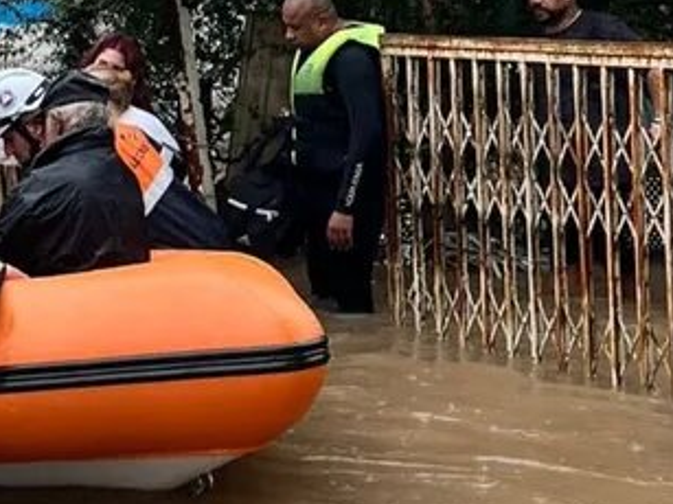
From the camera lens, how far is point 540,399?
23.4ft

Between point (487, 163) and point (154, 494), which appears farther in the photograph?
point (487, 163)

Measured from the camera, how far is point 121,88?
7.24 meters

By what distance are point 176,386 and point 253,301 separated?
0.34m

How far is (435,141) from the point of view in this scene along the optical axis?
26.7ft

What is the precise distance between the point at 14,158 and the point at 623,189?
2.38m

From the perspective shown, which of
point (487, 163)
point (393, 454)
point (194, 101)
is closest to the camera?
point (393, 454)

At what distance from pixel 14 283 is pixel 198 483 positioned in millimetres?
902

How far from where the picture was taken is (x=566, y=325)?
7.53m

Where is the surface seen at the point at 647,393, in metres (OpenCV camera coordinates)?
(1.19, 0.54, 7.13)

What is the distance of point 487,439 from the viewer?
21.6ft

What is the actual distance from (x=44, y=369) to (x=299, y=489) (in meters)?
1.03

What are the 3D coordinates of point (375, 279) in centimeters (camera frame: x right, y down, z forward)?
(20, 14, 945)

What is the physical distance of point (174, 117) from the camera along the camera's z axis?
10221mm

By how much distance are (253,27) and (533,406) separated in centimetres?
352

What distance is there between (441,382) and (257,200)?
1.52 metres

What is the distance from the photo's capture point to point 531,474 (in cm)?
612

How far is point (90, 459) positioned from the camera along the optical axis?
558 cm

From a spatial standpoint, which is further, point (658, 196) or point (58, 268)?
point (658, 196)

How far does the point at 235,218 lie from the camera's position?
28.0ft

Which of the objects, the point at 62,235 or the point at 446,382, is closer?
the point at 62,235

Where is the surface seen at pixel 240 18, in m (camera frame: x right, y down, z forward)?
(-0.53, -1.28, 10.11)

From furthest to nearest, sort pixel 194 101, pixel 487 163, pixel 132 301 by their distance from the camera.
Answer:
pixel 194 101 → pixel 487 163 → pixel 132 301
